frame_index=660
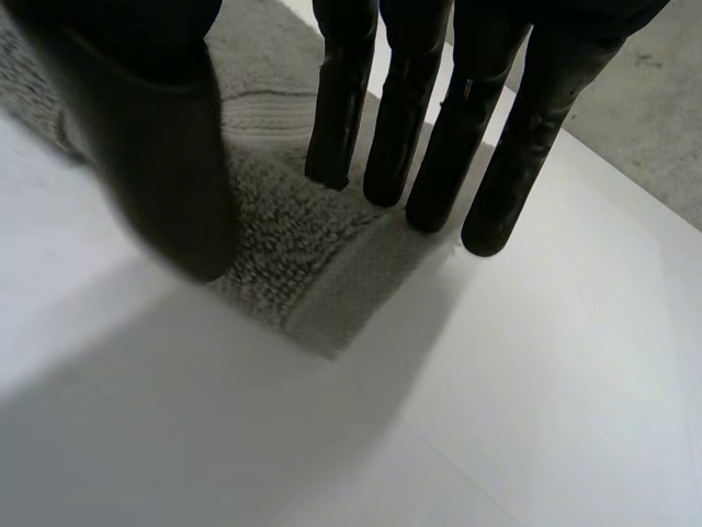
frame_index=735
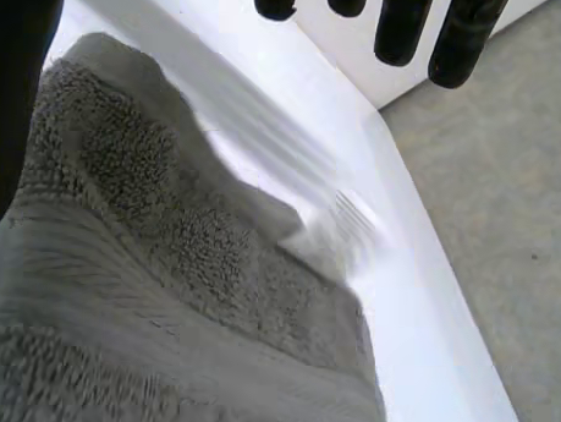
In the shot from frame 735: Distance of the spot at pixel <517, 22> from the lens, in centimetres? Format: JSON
{"answer_cm": 77.0}
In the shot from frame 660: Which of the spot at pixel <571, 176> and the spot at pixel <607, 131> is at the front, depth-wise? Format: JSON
{"answer": "spot at pixel <571, 176>"}
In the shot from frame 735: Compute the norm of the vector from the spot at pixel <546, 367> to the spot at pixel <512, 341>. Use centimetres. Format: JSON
{"answer_cm": 4.4}
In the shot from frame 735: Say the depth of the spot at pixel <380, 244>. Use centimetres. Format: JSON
{"answer_cm": 51.0}
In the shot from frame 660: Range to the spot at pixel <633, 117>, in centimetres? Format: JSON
{"answer_cm": 51.7}
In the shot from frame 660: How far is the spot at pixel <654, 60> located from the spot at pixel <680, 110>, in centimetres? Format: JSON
{"answer_cm": 6.4}
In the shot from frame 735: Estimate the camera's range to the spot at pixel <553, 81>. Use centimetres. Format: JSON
{"answer_cm": 70.1}
